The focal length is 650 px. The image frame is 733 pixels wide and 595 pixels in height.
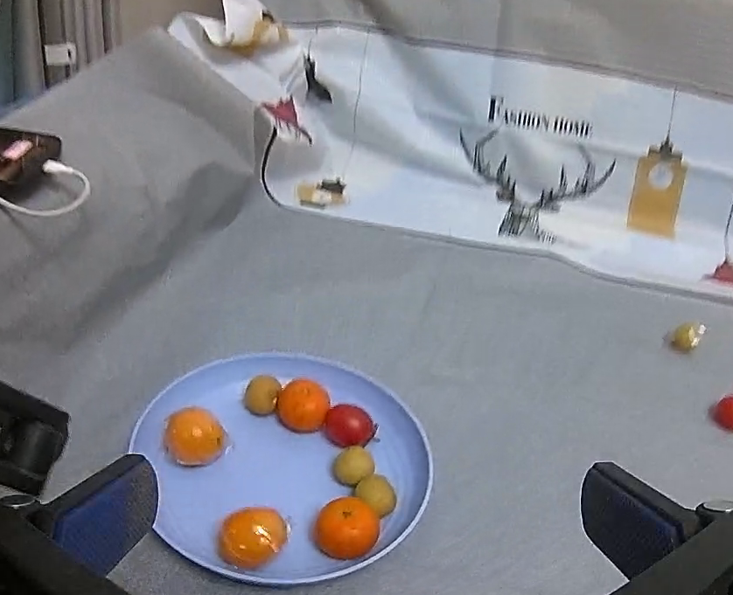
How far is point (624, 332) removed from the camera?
23.00 inches

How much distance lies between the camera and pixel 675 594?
2.57 inches

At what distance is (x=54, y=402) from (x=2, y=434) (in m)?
0.338

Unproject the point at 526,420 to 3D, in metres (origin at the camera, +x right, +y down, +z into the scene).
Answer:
(0.122, 0.094, 0.487)

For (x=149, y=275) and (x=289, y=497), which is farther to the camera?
(x=149, y=275)

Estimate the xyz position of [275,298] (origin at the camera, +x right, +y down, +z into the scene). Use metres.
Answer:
(-0.082, 0.001, 0.587)

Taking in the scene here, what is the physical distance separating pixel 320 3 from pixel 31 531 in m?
0.771

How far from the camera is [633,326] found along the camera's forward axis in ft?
1.940

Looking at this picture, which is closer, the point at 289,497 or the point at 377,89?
the point at 289,497

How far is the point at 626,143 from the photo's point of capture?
27.78 inches

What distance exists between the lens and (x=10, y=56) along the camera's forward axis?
845 millimetres

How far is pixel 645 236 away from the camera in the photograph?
720mm

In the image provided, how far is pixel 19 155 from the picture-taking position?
16.48 inches

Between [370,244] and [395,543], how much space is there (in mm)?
377

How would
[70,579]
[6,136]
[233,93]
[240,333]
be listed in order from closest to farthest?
[70,579] < [6,136] < [240,333] < [233,93]

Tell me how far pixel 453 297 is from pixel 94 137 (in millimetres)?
352

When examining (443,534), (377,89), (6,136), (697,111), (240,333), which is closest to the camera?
(443,534)

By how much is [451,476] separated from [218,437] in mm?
160

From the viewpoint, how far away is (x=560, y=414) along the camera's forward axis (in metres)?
0.494

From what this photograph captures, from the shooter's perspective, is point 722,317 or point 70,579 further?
point 722,317

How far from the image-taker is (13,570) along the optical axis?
7.0cm

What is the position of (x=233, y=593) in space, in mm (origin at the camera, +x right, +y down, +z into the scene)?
(-77, 170, 343)

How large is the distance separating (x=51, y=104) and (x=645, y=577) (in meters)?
0.557
